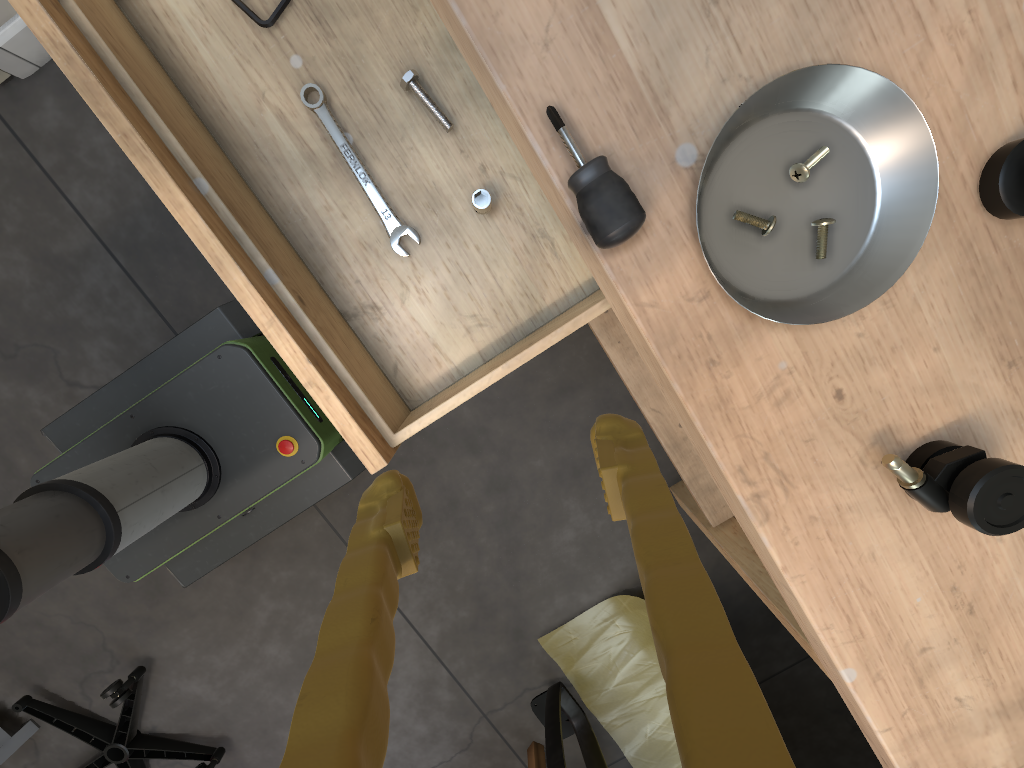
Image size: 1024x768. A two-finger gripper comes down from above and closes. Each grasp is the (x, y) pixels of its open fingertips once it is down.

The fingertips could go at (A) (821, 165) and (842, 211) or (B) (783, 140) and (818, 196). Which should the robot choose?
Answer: B

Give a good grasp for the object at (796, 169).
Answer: [[795, 142], [818, 188]]

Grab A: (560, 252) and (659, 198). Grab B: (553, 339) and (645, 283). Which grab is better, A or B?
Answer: A

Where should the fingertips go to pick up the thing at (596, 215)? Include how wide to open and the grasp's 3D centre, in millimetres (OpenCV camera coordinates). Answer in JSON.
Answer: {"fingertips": [[563, 229], [637, 185]], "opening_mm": 54, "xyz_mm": [57, -113, 284]}

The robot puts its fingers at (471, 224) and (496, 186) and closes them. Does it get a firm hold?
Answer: Yes

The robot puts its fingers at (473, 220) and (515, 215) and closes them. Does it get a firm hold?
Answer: No

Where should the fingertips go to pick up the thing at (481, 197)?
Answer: [[462, 207], [502, 200]]

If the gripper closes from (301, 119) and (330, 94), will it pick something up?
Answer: No

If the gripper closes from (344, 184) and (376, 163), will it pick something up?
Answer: Yes

